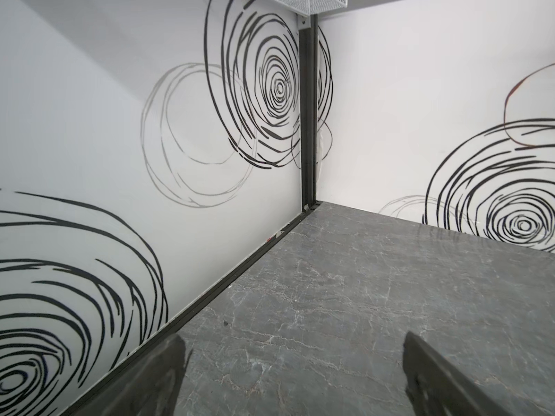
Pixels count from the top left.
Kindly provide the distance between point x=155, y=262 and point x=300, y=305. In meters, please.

0.202

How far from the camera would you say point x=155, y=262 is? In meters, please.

0.327

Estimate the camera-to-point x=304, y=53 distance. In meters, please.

0.495

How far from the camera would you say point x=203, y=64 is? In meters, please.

0.332

